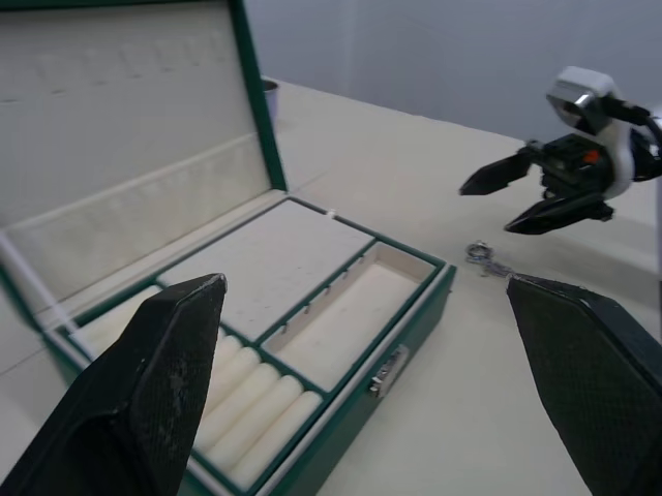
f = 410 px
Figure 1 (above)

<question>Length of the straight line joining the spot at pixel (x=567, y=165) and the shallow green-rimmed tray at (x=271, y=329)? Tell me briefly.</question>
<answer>approx 276mm</answer>
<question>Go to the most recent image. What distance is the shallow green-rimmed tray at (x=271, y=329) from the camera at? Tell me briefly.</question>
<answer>Roughly 254mm from the viewpoint.</answer>
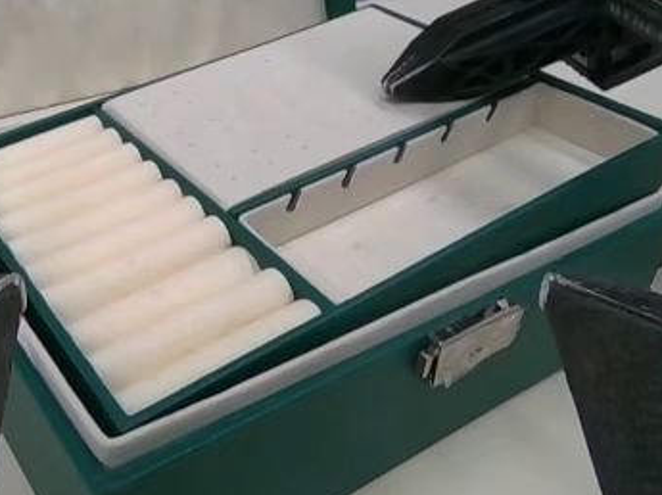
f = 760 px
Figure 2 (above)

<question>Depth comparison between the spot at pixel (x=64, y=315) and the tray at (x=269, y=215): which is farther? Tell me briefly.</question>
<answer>The tray at (x=269, y=215).</answer>
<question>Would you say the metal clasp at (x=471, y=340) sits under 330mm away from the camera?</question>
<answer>yes</answer>
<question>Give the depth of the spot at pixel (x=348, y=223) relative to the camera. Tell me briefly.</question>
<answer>It's about 255mm away.</answer>
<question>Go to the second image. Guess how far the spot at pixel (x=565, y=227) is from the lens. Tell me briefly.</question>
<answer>Roughly 240mm.</answer>
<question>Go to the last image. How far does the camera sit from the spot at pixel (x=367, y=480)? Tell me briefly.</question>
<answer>The spot at pixel (x=367, y=480) sits about 235mm away.</answer>
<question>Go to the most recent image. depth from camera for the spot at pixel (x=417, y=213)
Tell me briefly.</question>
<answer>I'd estimate 257mm.</answer>
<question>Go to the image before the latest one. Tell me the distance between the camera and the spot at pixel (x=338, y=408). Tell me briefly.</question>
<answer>217mm or so.</answer>
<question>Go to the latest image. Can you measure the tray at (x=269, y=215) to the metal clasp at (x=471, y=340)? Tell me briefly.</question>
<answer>It's about 73mm.</answer>
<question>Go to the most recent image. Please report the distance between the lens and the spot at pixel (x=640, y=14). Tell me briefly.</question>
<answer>About 251mm.</answer>
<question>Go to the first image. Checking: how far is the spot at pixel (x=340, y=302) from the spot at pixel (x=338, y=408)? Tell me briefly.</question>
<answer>Just about 97mm.</answer>
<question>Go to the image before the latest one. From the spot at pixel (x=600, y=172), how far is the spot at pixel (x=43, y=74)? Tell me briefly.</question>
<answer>Just about 406mm.</answer>
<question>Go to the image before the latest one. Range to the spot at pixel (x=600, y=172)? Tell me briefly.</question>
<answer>Close to 323mm.</answer>
